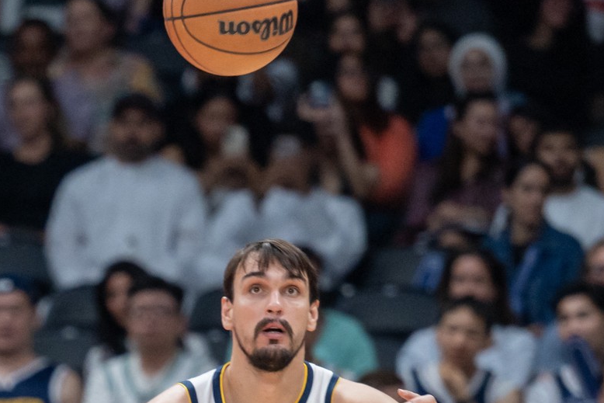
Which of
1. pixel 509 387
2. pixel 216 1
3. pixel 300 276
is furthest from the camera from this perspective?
pixel 509 387

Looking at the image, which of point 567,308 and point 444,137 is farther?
point 444,137

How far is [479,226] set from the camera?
20706 millimetres

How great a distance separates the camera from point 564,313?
17.9 meters

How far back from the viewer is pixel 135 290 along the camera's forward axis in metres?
18.0

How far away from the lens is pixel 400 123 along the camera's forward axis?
21.9 metres

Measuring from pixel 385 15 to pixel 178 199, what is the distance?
335 cm

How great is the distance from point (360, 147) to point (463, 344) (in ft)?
14.5

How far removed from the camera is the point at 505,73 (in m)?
22.9

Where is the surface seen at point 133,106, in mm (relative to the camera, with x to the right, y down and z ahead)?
(-1032, -582, 20188)

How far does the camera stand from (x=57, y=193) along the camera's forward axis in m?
21.2

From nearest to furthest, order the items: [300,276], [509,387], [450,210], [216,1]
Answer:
[300,276] → [216,1] → [509,387] → [450,210]

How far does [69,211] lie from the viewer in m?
20.5

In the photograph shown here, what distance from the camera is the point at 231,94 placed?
21512 millimetres

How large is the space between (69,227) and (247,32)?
302 inches

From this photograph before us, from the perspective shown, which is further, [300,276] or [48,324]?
[48,324]

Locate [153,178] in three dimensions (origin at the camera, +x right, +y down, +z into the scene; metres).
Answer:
(-0.93, -0.14, 20.48)

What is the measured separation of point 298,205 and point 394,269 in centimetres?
86

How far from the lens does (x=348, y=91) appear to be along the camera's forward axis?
21617mm

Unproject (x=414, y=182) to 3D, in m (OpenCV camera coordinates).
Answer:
(0.74, -0.12, 21.83)

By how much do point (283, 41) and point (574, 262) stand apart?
21.9 ft

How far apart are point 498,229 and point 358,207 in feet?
3.18
